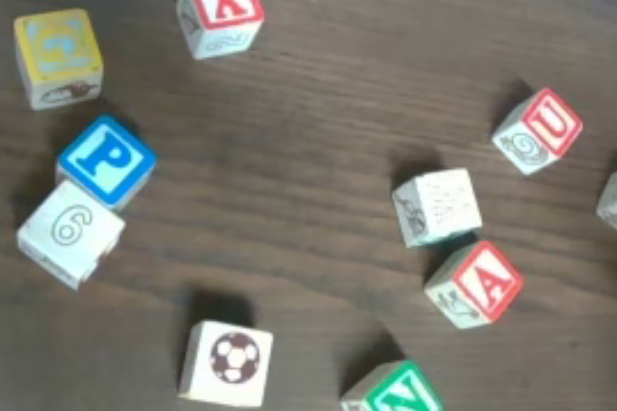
[request] In a left-to-right scan of the image, is the yellow block @ (56, 44) met after or before the midpoint?
Options: before | after
[reply] before
[request] In a left-right mirrored copy of this photo, which side shows the yellow block @ (56, 44), left or right?
Options: left | right
[reply] right
